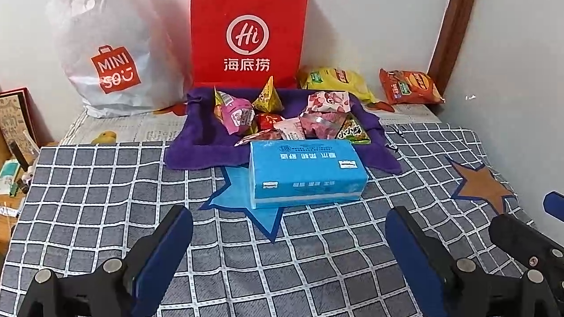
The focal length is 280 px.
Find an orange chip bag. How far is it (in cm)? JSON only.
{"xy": [401, 86], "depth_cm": 69.2}
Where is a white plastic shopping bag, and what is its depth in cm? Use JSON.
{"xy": [114, 47], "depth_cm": 41.7}
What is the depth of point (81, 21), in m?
0.352
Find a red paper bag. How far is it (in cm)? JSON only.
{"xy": [245, 19], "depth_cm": 49.9}
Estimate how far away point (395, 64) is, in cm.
75.0
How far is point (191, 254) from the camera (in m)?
0.292
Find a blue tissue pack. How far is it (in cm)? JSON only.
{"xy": [305, 172], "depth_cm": 35.6}
